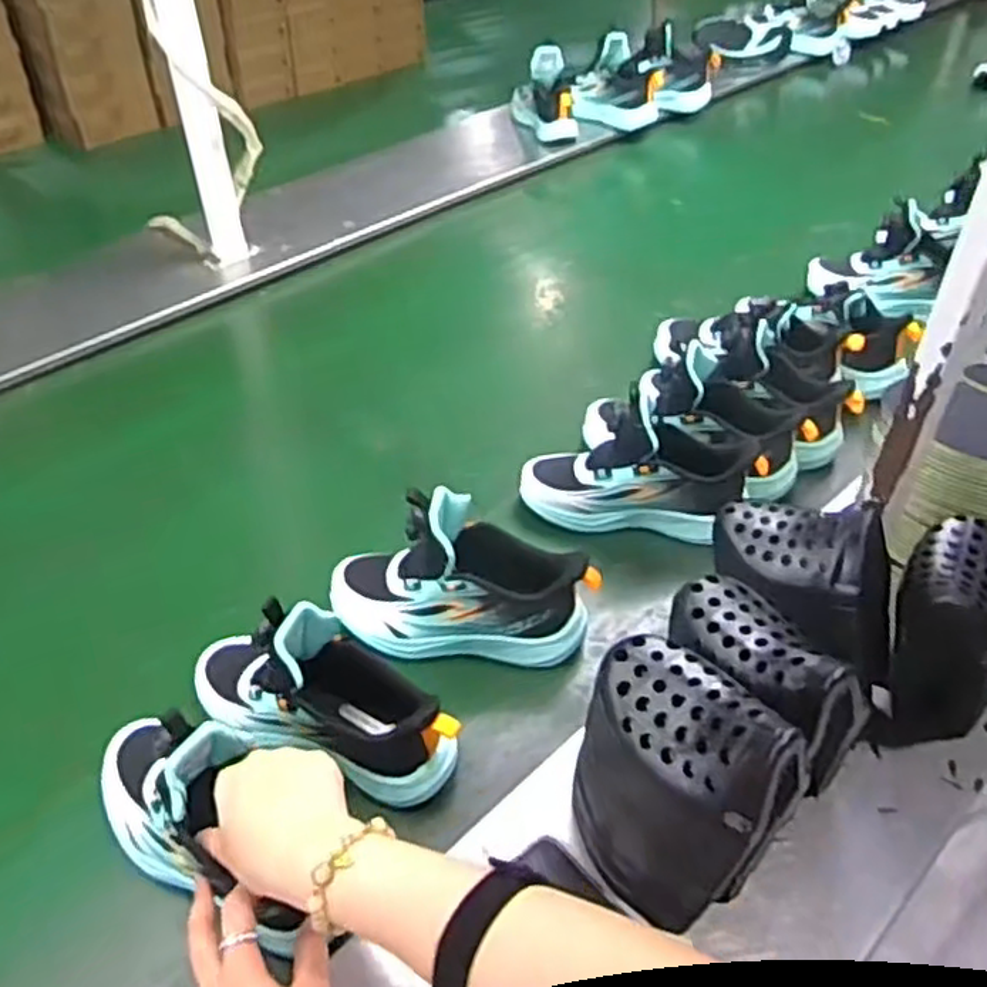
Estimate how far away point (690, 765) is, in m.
0.497
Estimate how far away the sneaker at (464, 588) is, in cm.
72.7
